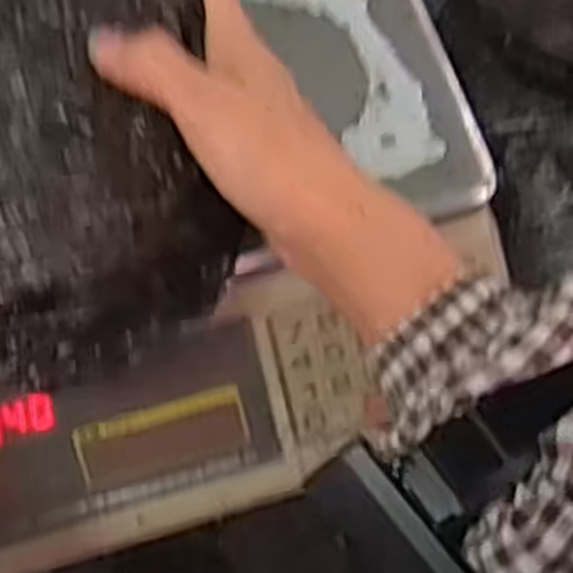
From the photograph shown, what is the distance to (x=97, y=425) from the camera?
1.601 ft

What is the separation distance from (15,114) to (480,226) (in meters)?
0.235

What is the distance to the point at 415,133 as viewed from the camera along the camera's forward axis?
0.483 metres

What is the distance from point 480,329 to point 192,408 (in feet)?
0.651

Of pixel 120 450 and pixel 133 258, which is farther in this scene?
pixel 120 450

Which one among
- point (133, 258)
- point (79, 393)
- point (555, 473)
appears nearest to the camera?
point (555, 473)

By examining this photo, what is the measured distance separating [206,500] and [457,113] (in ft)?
0.747

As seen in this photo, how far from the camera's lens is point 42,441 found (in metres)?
0.482

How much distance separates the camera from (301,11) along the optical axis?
1.657ft

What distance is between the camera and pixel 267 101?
0.362 metres

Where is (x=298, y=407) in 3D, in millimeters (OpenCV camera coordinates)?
(6, 60, 504)

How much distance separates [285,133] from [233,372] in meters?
0.169

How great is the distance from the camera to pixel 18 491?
19.04 inches

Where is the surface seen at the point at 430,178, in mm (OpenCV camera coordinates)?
(68, -52, 484)

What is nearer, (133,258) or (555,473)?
(555,473)

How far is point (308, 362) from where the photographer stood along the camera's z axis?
1.633 ft

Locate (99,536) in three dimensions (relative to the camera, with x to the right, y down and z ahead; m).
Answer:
(-0.093, 0.124, 0.494)

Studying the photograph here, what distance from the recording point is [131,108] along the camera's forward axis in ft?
1.254

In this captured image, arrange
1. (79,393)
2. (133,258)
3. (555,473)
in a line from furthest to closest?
(79,393)
(133,258)
(555,473)

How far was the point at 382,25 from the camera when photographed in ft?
1.661

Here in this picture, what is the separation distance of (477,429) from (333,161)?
105 millimetres

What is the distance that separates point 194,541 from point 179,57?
1.198 ft

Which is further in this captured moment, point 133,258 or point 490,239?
point 490,239
